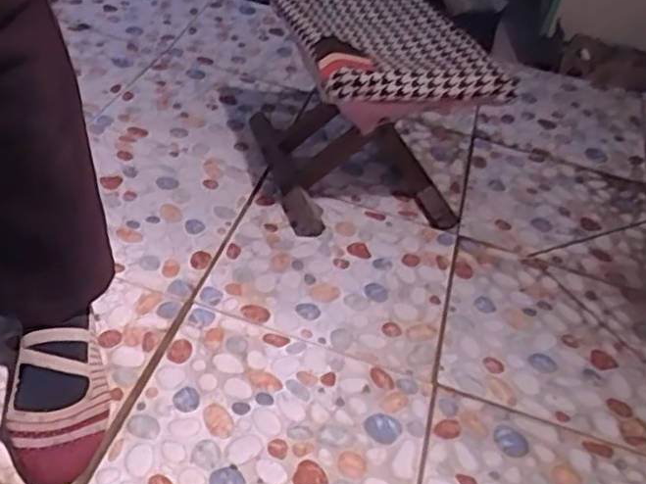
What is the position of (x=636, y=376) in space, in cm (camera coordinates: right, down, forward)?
(38.3, 16.7, 91.4)

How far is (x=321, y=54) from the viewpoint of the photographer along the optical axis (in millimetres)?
920

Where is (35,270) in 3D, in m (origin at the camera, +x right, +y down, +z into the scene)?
(-0.259, 0.026, 0.594)

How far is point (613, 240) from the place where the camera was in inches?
44.28

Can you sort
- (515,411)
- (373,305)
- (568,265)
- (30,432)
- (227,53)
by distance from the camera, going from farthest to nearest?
1. (227,53)
2. (568,265)
3. (373,305)
4. (515,411)
5. (30,432)

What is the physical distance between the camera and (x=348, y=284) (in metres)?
0.95

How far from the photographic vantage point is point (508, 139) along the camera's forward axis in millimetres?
1300

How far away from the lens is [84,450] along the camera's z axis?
0.66 m

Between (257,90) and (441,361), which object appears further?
(257,90)

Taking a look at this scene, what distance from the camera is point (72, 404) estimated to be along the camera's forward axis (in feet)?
2.16

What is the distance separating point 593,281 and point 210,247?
21.13 inches

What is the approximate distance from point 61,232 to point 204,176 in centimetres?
51.5

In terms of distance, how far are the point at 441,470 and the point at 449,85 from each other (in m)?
0.47

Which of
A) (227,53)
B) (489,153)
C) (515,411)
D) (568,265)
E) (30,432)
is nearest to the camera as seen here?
(30,432)

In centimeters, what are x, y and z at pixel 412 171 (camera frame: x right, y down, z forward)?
(13.7, -11.1, 111.8)

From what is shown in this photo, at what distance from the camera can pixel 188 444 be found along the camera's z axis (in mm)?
703

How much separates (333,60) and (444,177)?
0.39 m

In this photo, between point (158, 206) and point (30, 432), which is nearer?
point (30, 432)

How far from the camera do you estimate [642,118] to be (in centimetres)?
139.2

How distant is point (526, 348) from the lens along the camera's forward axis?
922 mm

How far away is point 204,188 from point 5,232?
1.622ft

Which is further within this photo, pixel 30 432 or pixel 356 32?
pixel 356 32

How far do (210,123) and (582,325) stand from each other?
66.5cm
